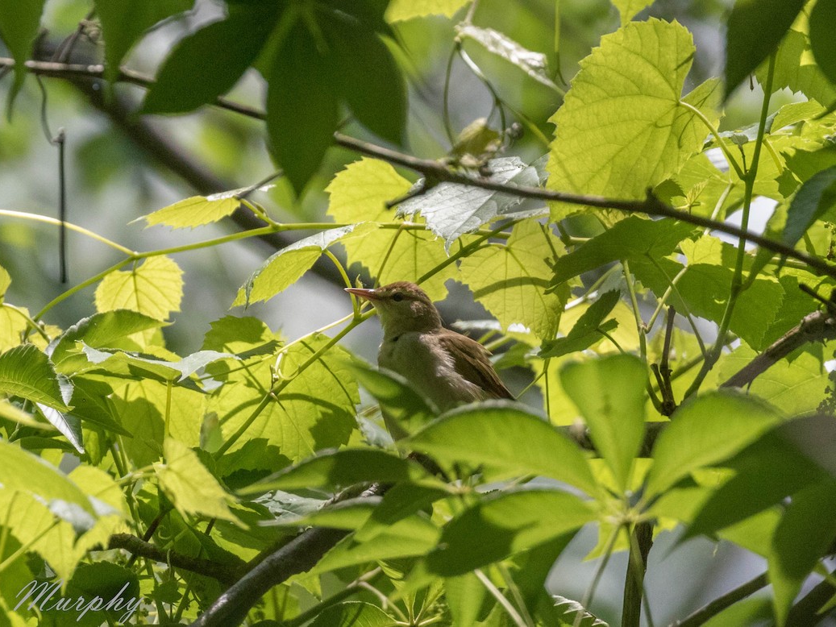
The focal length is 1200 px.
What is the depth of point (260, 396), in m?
0.492
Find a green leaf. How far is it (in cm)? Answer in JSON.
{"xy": [629, 115], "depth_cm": 44.2}
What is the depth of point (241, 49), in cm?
33.3
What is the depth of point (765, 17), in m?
0.328
